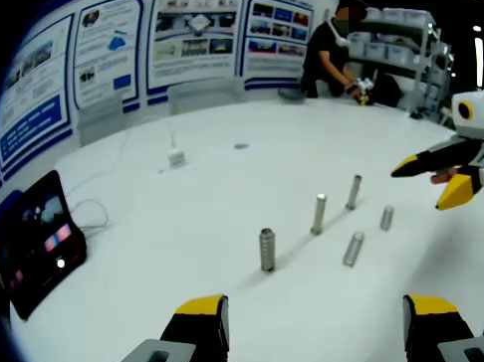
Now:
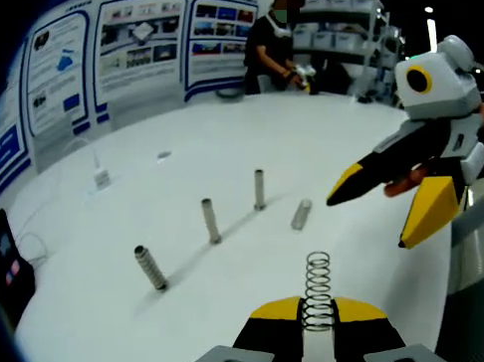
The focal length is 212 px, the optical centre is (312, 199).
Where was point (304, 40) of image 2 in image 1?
[357, 49]
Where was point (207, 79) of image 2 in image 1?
[261, 76]
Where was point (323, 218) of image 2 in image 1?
[402, 223]
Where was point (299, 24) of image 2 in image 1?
[353, 32]
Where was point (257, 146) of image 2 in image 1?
[333, 151]
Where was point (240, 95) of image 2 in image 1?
[302, 98]
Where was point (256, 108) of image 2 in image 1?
[320, 113]
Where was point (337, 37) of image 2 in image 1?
[389, 49]
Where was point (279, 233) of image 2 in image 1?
[369, 230]
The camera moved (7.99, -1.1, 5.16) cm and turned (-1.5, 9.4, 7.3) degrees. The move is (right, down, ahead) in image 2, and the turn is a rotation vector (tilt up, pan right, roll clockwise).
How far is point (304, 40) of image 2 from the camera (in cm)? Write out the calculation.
Match in image 1: (357, 49)
Lens distortion: too large to triangulate
Depth ~ 216.0 cm
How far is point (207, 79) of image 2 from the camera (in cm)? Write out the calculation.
Match in image 1: (261, 76)
Lens distortion: too large to triangulate
Depth ~ 185.0 cm
